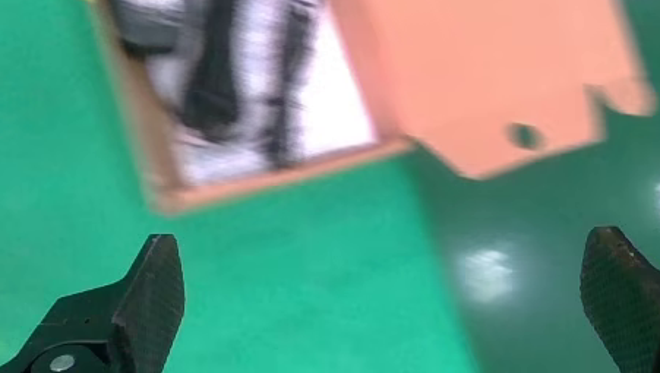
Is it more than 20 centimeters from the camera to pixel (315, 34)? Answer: Yes
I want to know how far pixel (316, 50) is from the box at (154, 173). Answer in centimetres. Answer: Around 15.9 centimeters
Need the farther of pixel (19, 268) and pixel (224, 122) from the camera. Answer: Pixel (224, 122)
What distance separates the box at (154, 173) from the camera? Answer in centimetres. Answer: Around 42.9 centimeters
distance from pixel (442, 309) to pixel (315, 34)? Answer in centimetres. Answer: Around 23.7 centimeters
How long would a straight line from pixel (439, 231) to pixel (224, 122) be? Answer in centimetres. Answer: Around 19.2 centimeters
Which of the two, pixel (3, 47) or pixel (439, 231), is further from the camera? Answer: Pixel (439, 231)
